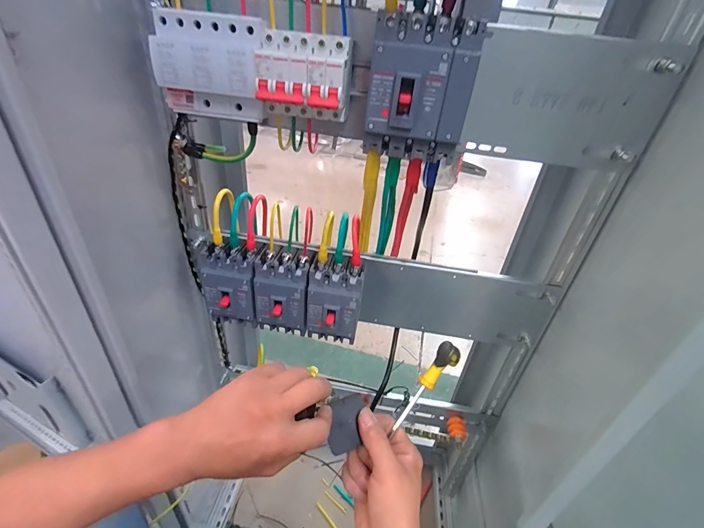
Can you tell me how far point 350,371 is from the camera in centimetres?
130.1

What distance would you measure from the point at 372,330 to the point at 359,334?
5.5 centimetres

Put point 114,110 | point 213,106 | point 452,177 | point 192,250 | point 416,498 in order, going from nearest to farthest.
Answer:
point 416,498, point 213,106, point 114,110, point 192,250, point 452,177

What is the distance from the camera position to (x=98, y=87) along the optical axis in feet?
1.35

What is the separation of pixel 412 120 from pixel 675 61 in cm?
27.2

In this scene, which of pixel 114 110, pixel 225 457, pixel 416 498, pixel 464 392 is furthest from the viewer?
pixel 464 392

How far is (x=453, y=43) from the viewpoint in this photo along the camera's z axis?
0.33m

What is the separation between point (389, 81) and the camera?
34.0 centimetres

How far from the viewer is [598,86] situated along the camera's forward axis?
374 mm

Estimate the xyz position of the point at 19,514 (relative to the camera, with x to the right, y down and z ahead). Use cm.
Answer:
(-25.6, 19.3, 27.1)

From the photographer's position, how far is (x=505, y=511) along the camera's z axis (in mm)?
624

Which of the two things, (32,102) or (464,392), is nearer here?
(32,102)

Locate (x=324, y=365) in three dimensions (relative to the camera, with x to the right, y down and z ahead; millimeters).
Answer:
(-100, 369, 1277)

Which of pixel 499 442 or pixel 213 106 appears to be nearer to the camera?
pixel 213 106

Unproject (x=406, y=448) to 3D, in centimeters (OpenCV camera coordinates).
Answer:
(6.0, 20.1, 38.3)

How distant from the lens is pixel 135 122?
0.46m

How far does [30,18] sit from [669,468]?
1.21 m

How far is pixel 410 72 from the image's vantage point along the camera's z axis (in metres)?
0.33

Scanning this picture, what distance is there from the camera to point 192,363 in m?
0.67

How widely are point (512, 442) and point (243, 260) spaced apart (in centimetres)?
58.9

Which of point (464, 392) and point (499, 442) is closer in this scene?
point (499, 442)

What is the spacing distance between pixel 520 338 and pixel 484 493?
1.234 ft

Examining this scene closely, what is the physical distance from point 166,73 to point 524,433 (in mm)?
751
